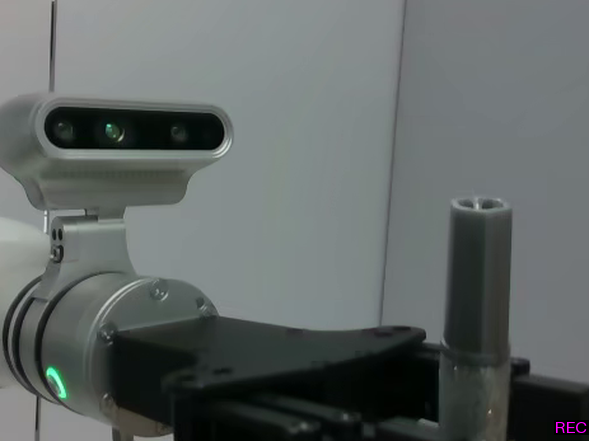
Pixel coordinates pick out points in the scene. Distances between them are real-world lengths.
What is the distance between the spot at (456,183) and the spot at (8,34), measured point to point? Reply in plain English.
The distance separating the spot at (456,183) and the spot at (8,34) is roughly 43 centimeters.
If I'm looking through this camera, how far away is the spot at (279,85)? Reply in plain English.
The photo places the spot at (279,85) at a depth of 78 centimeters.
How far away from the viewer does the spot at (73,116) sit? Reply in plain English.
The camera is separated from the spot at (73,116) by 24 centimeters.
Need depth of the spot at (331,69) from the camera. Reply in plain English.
The depth of the spot at (331,69) is 80 centimeters.
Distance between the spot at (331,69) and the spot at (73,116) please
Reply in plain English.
The spot at (331,69) and the spot at (73,116) sit about 58 centimeters from each other.
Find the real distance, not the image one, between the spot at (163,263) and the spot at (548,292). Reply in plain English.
The segment joining the spot at (163,263) and the spot at (548,292) has a length of 37 centimeters.
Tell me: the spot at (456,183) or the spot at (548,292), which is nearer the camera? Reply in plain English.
Of the spot at (456,183) and the spot at (548,292), the lower depth value goes to the spot at (548,292).
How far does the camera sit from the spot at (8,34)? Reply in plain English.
The spot at (8,34) has a depth from the camera of 68 centimeters.
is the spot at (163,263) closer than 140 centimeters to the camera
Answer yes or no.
Yes.
